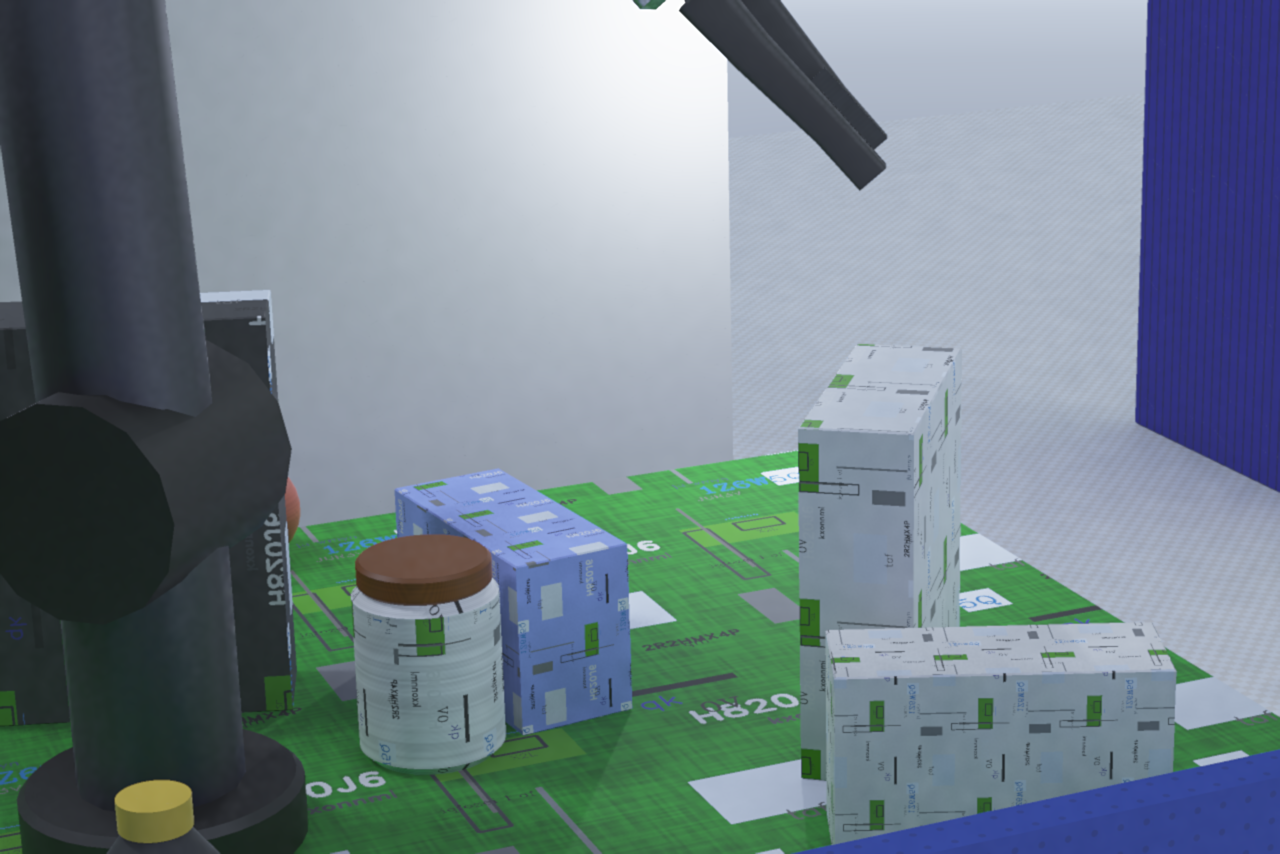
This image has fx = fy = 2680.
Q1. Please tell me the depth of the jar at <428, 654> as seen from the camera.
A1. roughly 137 cm

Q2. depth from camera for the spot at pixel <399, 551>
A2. roughly 140 cm

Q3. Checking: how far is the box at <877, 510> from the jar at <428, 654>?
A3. roughly 24 cm

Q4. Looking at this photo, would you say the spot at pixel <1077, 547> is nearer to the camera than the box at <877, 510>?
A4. no

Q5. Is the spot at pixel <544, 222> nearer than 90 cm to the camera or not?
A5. no

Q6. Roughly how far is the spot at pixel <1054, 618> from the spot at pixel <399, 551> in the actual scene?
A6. roughly 41 cm

